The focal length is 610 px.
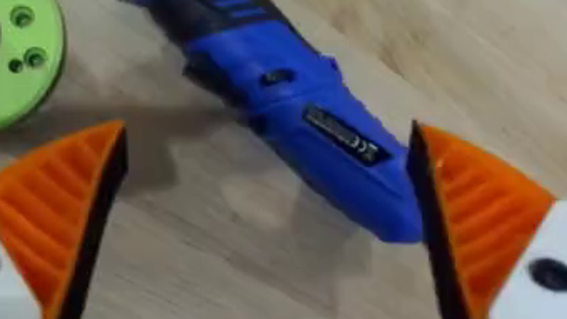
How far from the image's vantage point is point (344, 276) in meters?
0.32

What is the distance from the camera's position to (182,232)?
29.4 centimetres

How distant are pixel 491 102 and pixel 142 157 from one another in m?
0.19

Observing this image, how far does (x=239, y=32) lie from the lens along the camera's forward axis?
0.815 feet

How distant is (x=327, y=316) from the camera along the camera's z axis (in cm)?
31.9

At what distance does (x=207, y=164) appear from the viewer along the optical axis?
29.5 centimetres

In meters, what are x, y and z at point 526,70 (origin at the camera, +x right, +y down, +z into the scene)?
(0.135, -0.050, 0.345)

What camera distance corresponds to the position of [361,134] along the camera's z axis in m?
0.26

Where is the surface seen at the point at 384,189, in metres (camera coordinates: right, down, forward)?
(0.043, 0.012, 0.266)

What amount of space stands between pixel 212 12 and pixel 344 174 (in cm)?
8.8

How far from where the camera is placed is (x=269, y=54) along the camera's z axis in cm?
25.1

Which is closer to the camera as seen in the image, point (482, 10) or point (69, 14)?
point (69, 14)

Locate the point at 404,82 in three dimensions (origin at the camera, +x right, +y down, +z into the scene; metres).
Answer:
(0.063, -0.041, 0.323)

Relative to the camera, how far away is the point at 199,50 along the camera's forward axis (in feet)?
0.82

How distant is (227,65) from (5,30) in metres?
0.09

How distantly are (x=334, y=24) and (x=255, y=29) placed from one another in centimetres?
7.1

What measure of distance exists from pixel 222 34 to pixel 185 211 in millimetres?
92

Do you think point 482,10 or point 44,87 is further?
point 482,10

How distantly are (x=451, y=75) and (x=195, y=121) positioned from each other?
0.14 m

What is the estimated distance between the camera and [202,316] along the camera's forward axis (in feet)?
0.98
